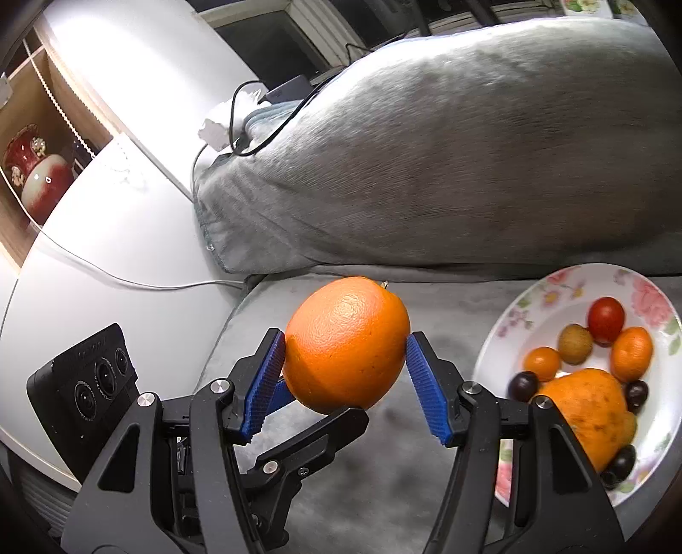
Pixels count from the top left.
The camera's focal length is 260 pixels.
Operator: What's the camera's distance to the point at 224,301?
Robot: Approximately 449 millimetres.
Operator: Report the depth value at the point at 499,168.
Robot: Approximately 124 millimetres.
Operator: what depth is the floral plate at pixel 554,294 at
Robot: Approximately 147 millimetres.
